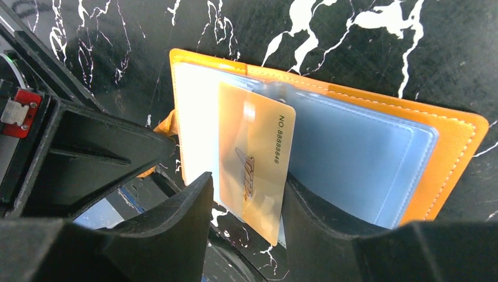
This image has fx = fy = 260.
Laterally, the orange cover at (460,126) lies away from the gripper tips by 3.2 in to the right.
